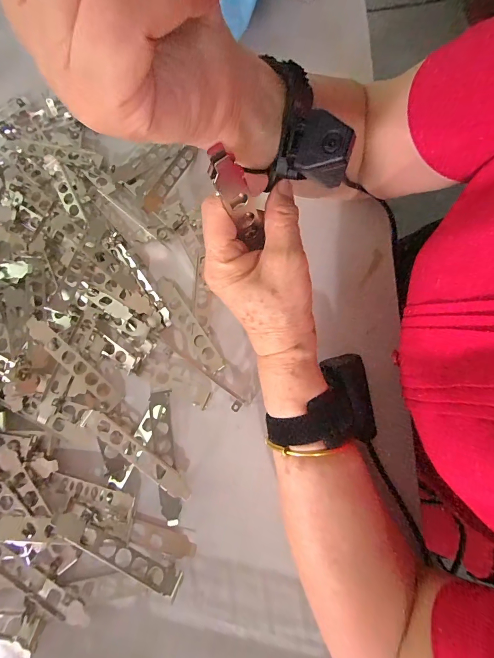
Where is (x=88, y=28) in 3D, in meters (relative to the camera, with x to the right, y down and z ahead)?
(-0.045, -0.085, 0.082)

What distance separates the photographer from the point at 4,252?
1.073 ft

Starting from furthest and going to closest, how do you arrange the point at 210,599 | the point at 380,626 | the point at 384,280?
1. the point at 384,280
2. the point at 210,599
3. the point at 380,626

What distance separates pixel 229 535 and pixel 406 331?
238mm

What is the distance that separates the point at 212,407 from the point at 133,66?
0.913 ft

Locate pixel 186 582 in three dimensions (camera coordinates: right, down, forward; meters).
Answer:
(-0.057, 0.227, 0.294)

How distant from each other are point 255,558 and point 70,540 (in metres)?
0.163

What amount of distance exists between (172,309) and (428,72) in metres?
0.292

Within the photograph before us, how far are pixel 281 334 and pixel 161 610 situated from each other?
0.268 m

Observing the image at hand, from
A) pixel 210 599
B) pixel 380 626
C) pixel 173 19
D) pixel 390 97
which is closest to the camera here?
pixel 173 19

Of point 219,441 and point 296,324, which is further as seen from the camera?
point 219,441

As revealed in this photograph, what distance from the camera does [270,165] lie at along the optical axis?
221 millimetres

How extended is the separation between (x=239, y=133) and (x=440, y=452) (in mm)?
245

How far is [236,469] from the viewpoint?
1.031 ft

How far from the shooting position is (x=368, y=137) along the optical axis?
280 millimetres

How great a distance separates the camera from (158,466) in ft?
0.971

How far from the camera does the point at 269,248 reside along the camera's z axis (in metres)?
0.222

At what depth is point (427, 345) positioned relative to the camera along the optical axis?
0.252 metres

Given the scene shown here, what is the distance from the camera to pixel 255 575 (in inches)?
11.64

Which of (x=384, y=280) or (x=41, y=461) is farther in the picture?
(x=384, y=280)

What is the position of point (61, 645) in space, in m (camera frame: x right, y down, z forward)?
(-0.164, 0.275, 0.277)

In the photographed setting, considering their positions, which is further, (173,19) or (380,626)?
(380,626)

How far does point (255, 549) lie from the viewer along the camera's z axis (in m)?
0.299
